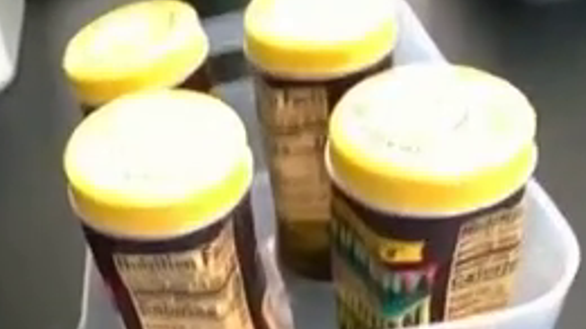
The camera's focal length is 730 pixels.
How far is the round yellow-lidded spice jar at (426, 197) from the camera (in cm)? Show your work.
Actual span ≈ 4.8 cm
Edge pixels: (331, 201), (523, 194)
Span in the image = √((523 − 331)² + (201 − 194)²) = 192 px
Distance from the camera = focal length × actual span / span in the image = 730 × 4.8 / 192 = 18.2 cm
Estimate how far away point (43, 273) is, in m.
0.376
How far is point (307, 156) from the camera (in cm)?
26.3
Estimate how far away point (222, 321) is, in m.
0.209
